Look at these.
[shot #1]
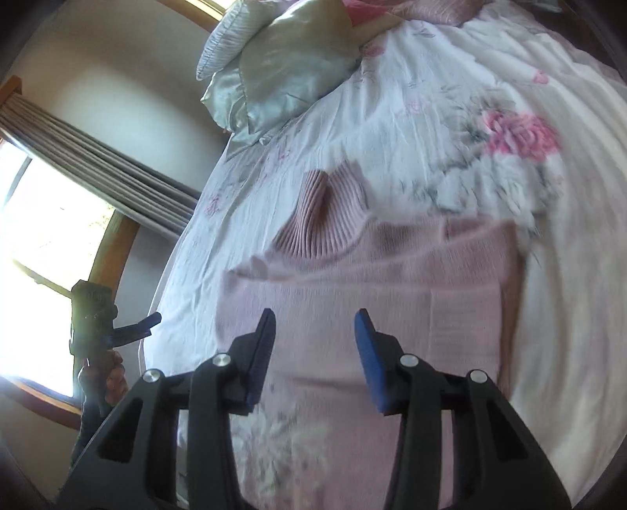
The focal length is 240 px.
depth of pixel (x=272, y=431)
Looks like 11.2 inches.
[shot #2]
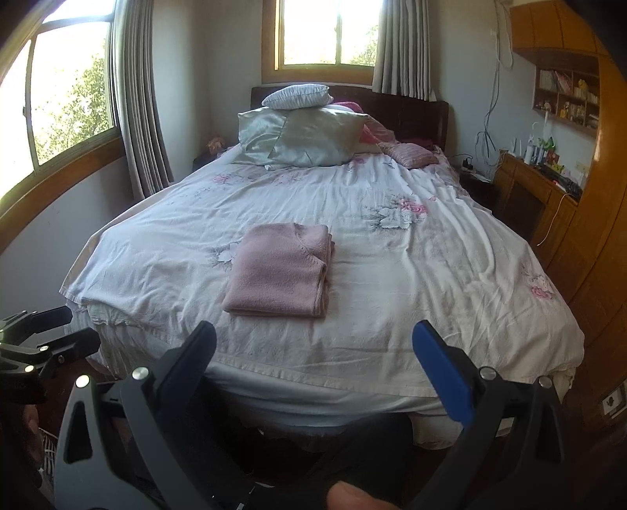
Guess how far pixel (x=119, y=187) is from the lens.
Approximately 43.5 inches.
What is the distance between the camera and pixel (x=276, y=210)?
Somewhere near 31.5 inches.
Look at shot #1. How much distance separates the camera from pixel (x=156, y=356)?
23.7 inches or so.
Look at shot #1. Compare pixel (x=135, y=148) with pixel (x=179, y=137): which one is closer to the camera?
Pixel (x=135, y=148) is nearer the lens.
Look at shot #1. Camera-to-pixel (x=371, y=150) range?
I'd estimate 14.0 inches.
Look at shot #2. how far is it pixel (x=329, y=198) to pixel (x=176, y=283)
Around 23.0 inches.
